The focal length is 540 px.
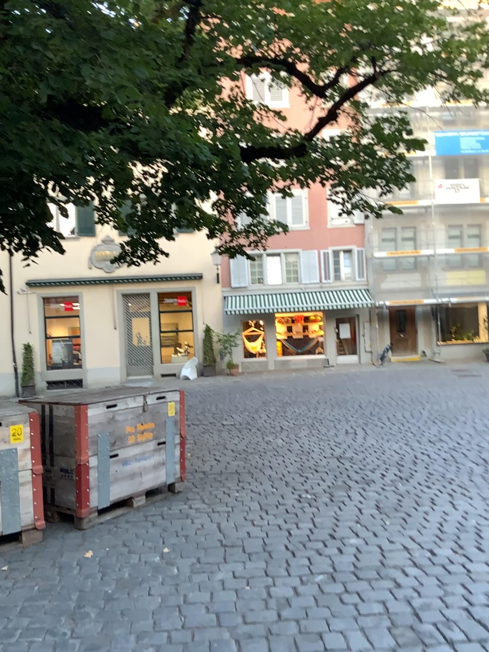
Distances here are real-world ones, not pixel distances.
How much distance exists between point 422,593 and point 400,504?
1.39 meters

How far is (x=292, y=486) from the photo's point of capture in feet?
15.8

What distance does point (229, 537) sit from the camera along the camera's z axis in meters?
3.75

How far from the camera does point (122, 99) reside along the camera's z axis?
3.61m

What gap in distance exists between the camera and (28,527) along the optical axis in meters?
3.80

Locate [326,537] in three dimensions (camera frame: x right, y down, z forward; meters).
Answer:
(0.56, 1.49, 3.68)

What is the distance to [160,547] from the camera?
142 inches

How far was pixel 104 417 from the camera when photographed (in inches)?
171

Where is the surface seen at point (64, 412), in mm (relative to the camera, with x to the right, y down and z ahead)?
(-1422, 742, 4273)

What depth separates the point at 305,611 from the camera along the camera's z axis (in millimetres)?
2766

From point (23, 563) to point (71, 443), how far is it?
957 millimetres

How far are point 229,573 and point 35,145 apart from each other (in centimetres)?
326

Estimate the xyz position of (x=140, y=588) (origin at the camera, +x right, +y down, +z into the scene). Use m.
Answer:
(-0.59, 1.53, 3.06)

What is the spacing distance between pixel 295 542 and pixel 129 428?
1.73 metres

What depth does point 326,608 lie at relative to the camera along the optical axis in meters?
2.78

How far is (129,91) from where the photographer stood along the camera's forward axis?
357 centimetres
